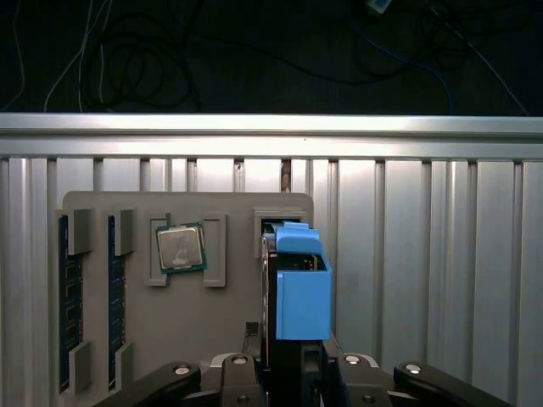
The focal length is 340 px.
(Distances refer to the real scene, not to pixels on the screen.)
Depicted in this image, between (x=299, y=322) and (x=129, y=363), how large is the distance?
8.33 inches

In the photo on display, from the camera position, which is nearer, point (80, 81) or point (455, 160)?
point (455, 160)

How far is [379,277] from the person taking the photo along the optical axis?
0.948 feet

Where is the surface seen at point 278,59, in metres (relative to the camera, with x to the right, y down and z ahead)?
(0.024, -0.491, 1.105)

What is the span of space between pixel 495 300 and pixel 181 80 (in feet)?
3.547

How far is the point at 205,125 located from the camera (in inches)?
11.12

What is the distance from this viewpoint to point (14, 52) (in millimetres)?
1122

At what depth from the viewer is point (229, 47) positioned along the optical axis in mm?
1105

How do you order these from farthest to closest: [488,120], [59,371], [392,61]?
1. [392,61]
2. [488,120]
3. [59,371]

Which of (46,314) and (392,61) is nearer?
(46,314)

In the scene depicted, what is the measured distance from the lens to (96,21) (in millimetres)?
1110

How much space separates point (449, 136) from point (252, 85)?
0.919 m

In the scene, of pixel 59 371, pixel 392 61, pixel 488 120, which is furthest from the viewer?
pixel 392 61

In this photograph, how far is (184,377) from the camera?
3.92 inches

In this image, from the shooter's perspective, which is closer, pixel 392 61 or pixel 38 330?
pixel 38 330

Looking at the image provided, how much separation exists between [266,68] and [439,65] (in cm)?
57.4

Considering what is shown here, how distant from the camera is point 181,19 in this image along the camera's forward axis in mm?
1105

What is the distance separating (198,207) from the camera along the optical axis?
0.899ft

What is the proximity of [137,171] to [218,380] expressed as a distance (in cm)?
22.0

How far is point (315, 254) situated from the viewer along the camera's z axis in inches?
5.08

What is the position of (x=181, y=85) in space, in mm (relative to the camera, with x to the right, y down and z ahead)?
(-300, -408, 1109)

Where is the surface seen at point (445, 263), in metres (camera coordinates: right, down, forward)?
(0.150, 0.048, 0.288)

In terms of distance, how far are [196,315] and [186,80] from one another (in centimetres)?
100.1
